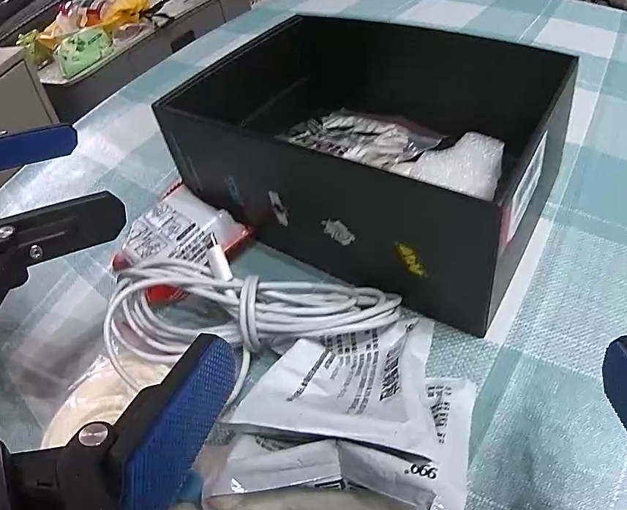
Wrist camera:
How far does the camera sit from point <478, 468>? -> 138 mm
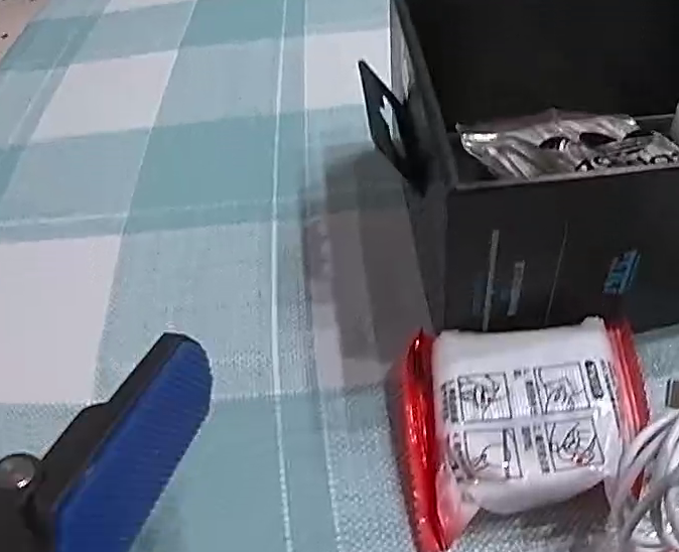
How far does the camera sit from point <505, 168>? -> 225 mm
